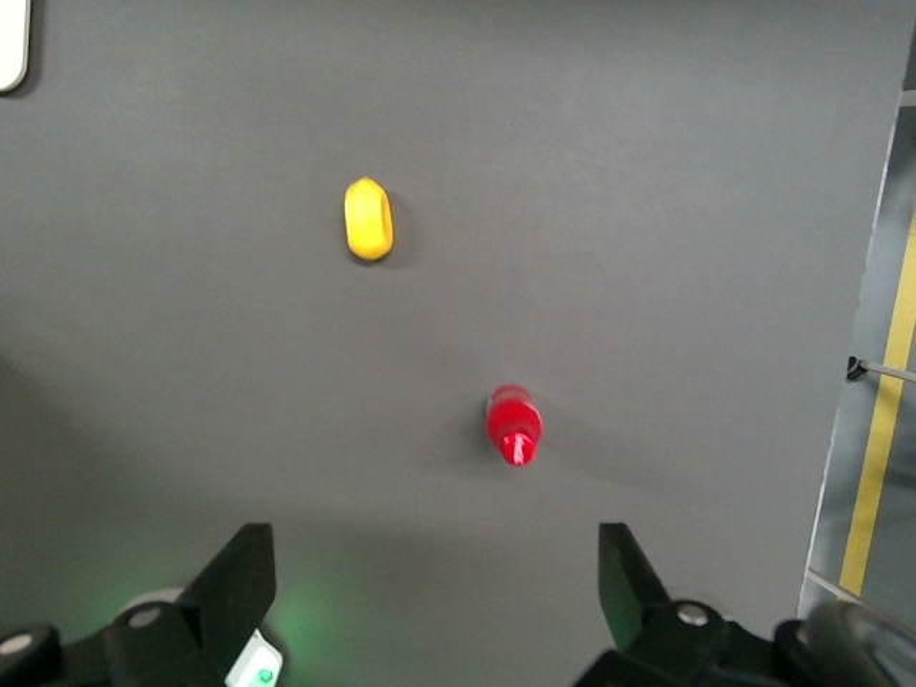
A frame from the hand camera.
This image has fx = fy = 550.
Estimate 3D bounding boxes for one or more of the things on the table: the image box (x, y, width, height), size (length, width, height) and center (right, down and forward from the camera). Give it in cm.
- red bottle: [485, 384, 57, 83]; [4.8, 3.6, 19.2]; [5.2, 6.8, 52.1] cm
- yellow object: [344, 177, 50, 83]; [8.1, 4.5, 4.7]; [-9.2, -12.9, 58.4] cm

